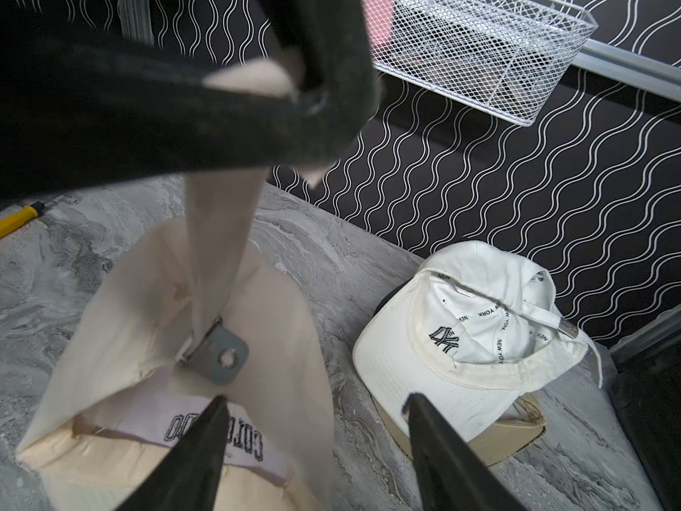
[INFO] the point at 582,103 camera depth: 486 mm
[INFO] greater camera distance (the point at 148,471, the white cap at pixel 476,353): the white cap at pixel 476,353
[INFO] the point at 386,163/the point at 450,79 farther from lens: the point at 386,163
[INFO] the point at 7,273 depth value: 347 mm
